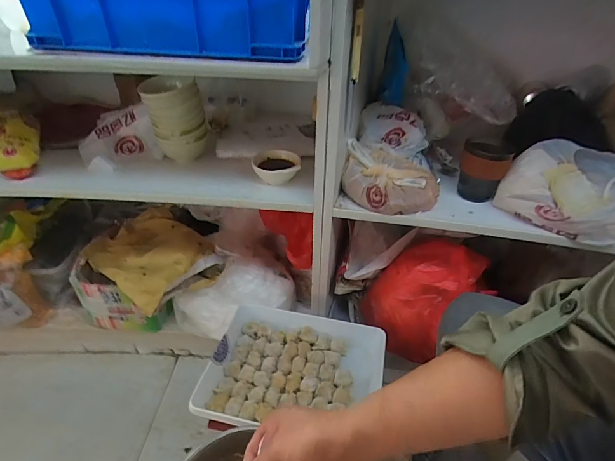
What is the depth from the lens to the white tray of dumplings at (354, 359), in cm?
69.6
